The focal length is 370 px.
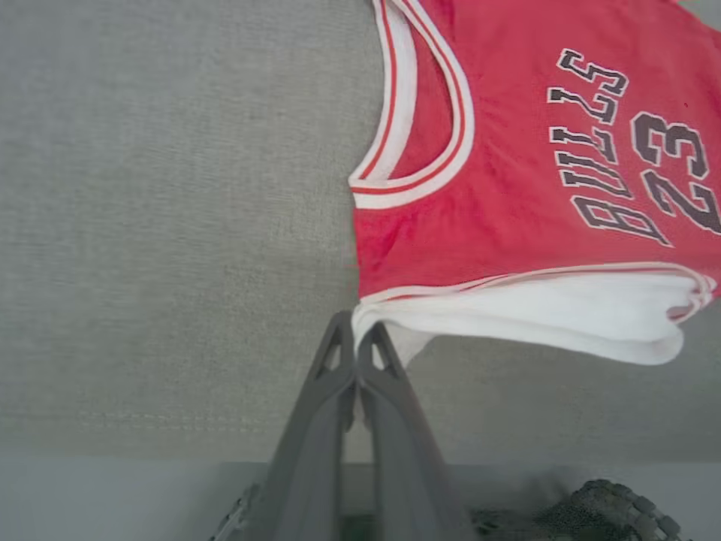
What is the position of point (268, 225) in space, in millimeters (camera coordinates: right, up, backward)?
(-53, 26, -212)

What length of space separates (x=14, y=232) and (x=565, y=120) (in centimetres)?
34.4

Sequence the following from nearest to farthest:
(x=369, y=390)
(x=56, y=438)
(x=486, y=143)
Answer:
(x=369, y=390) → (x=56, y=438) → (x=486, y=143)

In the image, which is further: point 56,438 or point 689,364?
point 689,364

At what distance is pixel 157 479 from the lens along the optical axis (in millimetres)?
195

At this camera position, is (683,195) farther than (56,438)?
Yes

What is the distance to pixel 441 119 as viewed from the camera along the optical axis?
9.13 inches

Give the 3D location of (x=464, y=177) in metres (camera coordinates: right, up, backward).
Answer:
(0.064, 0.058, -0.226)

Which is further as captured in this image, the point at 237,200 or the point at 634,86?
the point at 634,86

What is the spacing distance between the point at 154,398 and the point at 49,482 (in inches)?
2.56

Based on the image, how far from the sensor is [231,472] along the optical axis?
0.667 feet

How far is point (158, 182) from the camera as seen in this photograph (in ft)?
0.669

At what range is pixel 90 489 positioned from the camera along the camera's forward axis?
0.616 feet

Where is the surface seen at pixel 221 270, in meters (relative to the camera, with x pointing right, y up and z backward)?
(-0.078, 0.000, -0.207)

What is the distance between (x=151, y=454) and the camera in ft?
0.640

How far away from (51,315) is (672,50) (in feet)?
1.560

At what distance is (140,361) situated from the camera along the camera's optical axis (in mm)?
198

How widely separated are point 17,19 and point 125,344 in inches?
8.16

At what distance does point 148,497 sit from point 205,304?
0.344ft

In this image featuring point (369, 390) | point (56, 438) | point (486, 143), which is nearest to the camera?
point (369, 390)

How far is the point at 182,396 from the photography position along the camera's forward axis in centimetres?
20.1

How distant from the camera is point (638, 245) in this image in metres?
0.239

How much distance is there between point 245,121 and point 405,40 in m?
0.119
